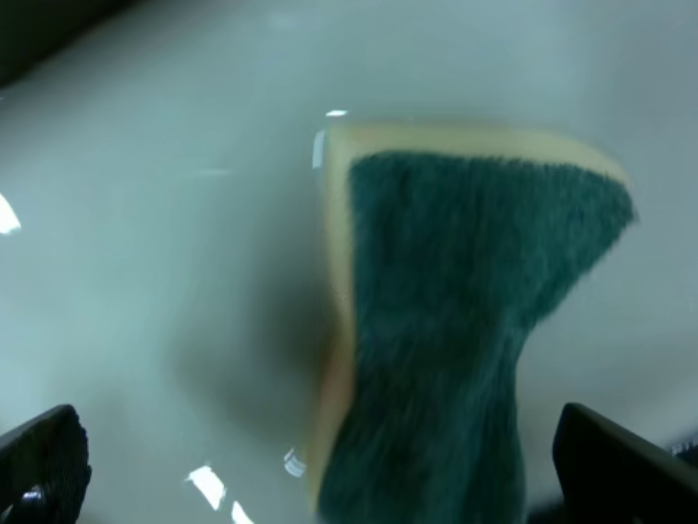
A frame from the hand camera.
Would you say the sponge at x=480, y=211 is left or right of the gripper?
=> right
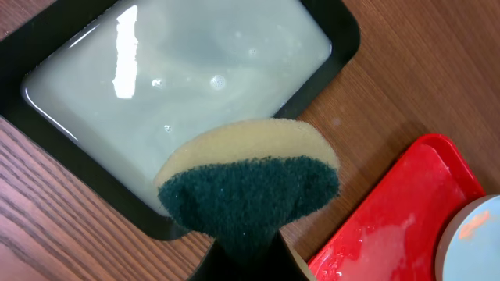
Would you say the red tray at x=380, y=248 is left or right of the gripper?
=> right
